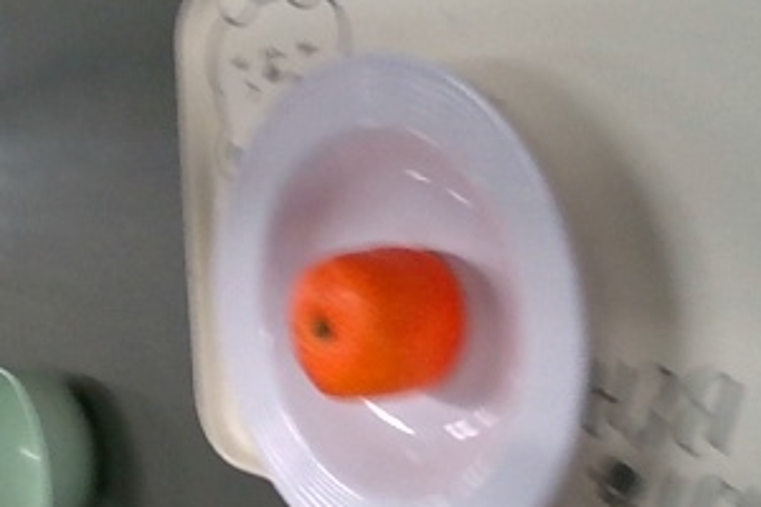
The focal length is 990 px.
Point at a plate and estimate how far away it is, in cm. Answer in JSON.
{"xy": [442, 485], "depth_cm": 41.3}
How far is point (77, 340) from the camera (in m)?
0.72
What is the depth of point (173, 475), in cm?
63.3
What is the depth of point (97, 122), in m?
0.67
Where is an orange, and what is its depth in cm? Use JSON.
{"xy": [379, 320], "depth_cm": 38.9}
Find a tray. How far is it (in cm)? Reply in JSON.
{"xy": [721, 54], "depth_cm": 31.9}
